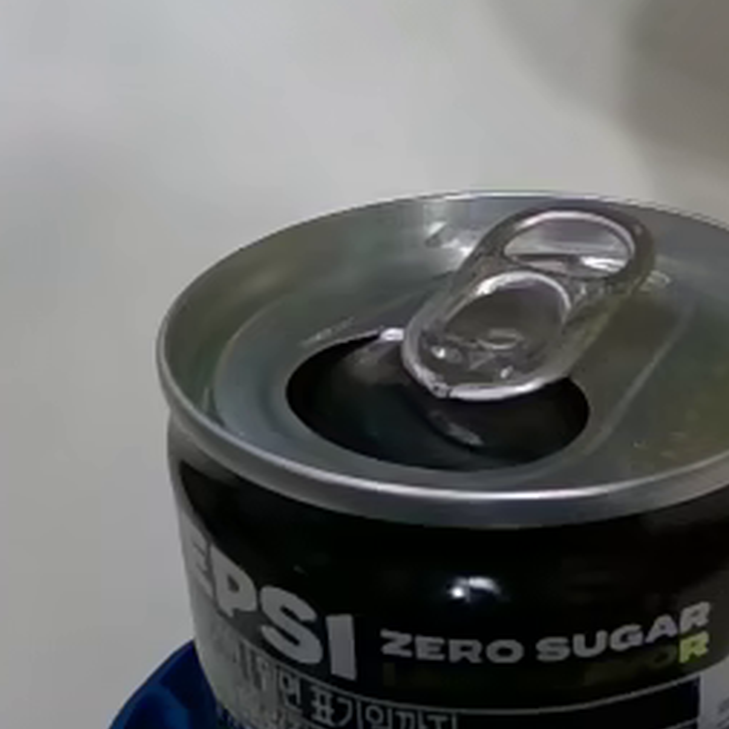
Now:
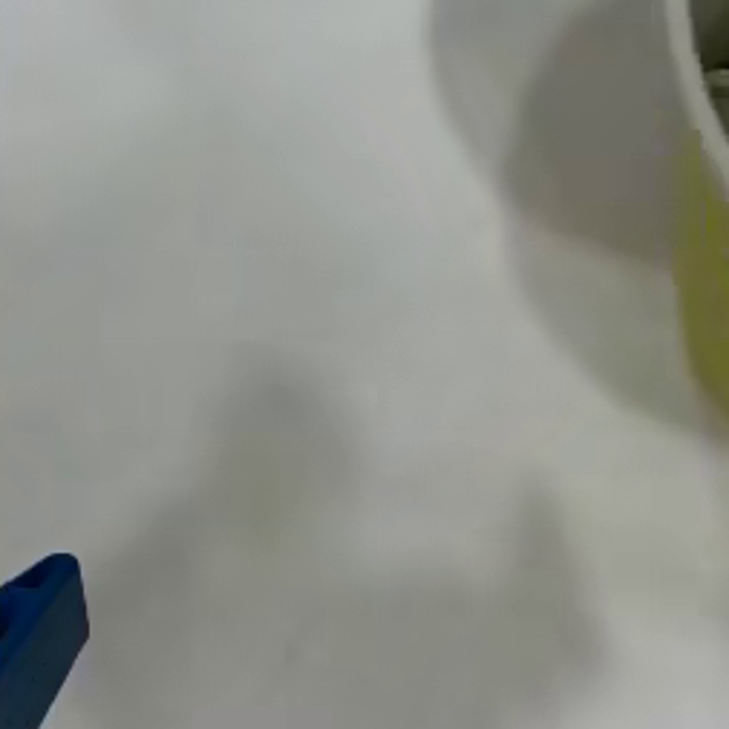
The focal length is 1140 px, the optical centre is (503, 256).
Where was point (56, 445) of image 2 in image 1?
out of view
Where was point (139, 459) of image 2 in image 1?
[55, 567]
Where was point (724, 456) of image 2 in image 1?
out of view
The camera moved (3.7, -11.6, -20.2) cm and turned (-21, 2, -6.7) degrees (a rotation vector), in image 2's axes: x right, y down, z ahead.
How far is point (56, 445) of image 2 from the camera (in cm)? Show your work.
Match in image 1: out of view, so can't triangulate
Estimated depth ≈ 45.0 cm
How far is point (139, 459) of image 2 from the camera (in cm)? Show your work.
Match in image 1: (55, 567)
Lens distortion: small
With the camera's turn undone = (55, 567) rotated by (21, -2, 6.7) degrees = (10, 88)
Parallax in y = 88 - 459 = -371 px
Pixels from centre = 88 - 256 = -168 px
Depth = (focal length · move down - pixels from centre · move ahead) / parallax = (1140 · (-11.6) - (-168) · (-20.2)) / (-371) = (-13224 - 3393.6) / (-371) = -16617.6 / (-371) = 44.8 cm
